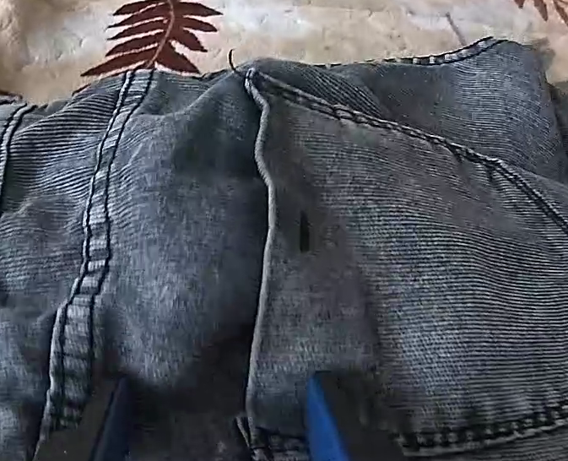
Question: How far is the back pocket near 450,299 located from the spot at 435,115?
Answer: I get 90 mm.

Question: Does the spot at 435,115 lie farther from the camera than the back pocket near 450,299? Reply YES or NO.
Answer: YES

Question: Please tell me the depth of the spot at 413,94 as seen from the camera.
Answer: Depth: 200 mm.

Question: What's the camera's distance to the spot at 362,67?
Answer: Maybe 194 mm.

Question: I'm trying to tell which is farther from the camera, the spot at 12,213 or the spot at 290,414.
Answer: Looks like the spot at 12,213.

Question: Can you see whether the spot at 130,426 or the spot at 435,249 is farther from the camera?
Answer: My answer is the spot at 435,249.

